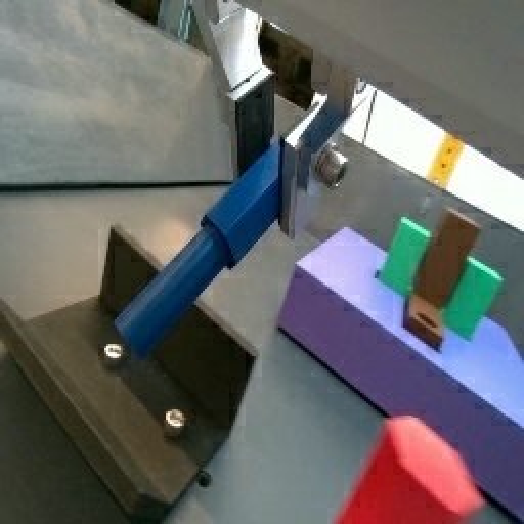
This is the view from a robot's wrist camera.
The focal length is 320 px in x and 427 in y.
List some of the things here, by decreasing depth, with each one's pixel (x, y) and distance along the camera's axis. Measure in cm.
1. green block: [410, 242]; 33.5 cm
2. green block: [479, 283]; 31.1 cm
3. brown plastic part: [455, 236]; 30.5 cm
4. purple block: [471, 394]; 23.9 cm
5. silver screw: [113, 355]; 18.5 cm
6. silver screw: [175, 422]; 17.0 cm
7. black metal bracket: [148, 428]; 16.7 cm
8. silver screw: [330, 166]; 11.6 cm
9. red hexagonal block: [412, 475]; 7.3 cm

